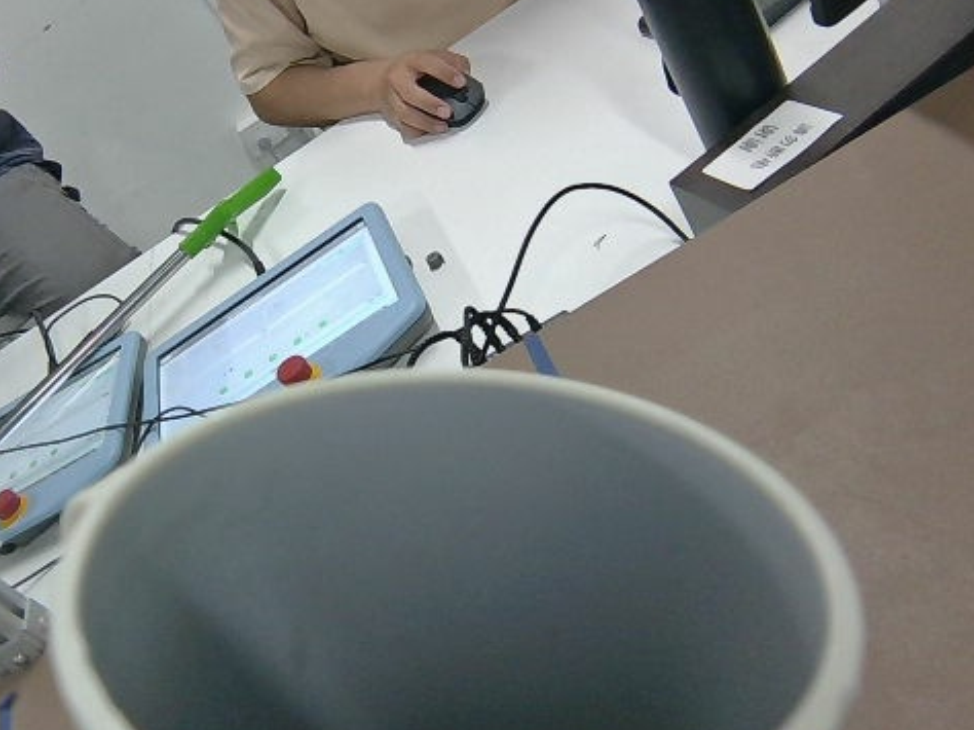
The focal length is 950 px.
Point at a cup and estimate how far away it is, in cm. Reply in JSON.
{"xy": [463, 578], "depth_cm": 15.1}
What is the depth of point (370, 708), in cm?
15.7
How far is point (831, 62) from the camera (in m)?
0.659
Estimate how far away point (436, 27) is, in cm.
120.0
